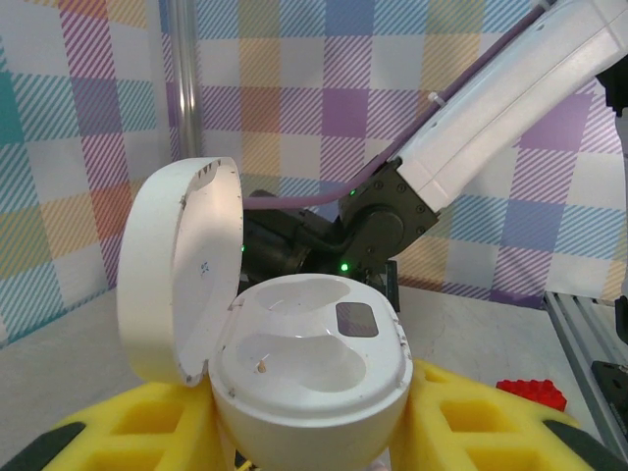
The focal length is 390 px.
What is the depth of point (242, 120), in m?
0.80
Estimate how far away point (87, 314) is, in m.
0.58
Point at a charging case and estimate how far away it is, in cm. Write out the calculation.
Location: (308, 363)
Edges: (128, 216), (384, 447)
Size in the image = √((384 − 128)² + (447 − 216)²) = 345 px
Actual size ≈ 6.1 cm
Depth = focal length × actual size ÷ size in the image = 390 × 6.1 ÷ 345 = 6.9 cm
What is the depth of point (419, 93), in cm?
67.4
